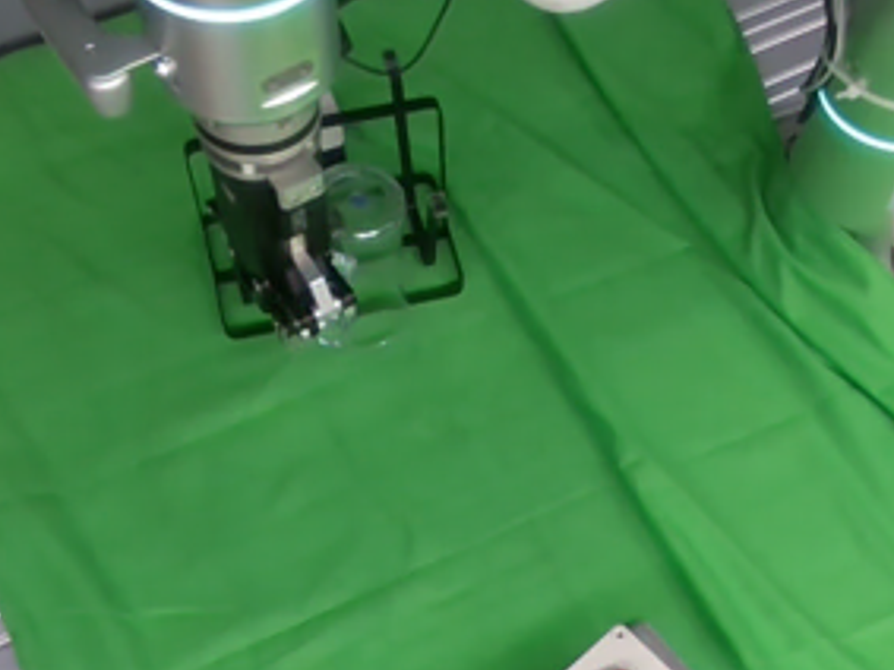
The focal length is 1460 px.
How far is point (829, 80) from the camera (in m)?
1.073
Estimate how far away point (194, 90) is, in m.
0.726
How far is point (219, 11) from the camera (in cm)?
67.7
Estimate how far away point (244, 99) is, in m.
0.727
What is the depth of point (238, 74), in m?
0.712
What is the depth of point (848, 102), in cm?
106.3
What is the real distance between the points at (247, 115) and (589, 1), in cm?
18.7
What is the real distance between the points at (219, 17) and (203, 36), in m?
0.014
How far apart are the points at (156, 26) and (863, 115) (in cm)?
55.6
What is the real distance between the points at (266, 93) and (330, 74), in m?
0.041
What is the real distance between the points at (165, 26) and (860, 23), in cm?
52.1
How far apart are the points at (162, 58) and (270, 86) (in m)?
0.055
